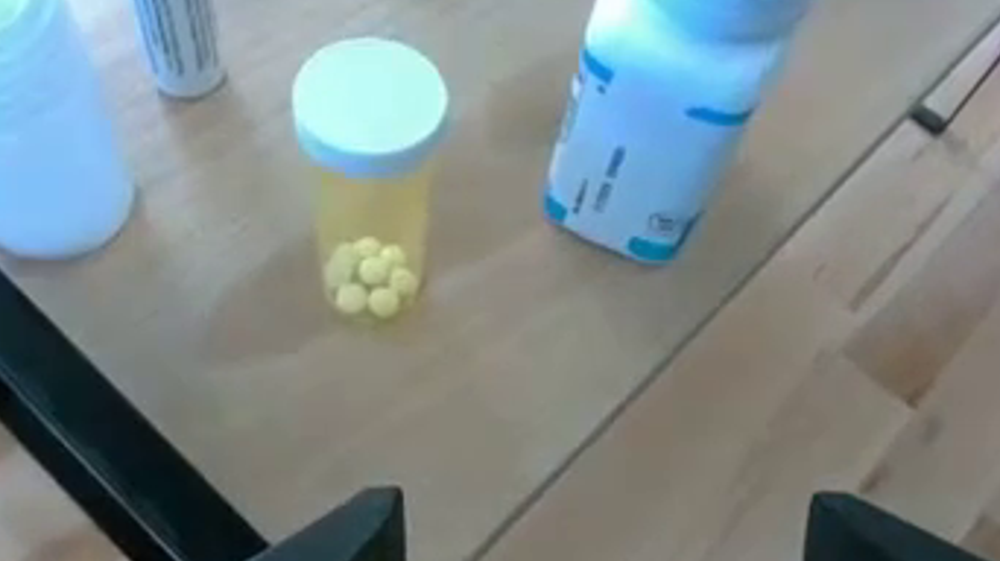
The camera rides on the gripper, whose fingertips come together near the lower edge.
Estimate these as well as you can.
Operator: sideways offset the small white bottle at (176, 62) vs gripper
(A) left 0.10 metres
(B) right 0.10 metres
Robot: (A) left 0.10 metres
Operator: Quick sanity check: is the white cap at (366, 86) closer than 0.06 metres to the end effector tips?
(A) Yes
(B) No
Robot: (B) No
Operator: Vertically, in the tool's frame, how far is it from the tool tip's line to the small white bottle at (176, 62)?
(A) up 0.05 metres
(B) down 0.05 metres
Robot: (A) up 0.05 metres
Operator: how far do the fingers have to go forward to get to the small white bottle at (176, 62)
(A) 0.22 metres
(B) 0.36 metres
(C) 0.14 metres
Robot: (C) 0.14 metres
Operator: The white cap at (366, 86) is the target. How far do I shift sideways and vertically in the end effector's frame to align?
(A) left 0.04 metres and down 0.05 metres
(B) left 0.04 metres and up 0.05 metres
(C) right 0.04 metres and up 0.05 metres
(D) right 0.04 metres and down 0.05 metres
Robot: (B) left 0.04 metres and up 0.05 metres
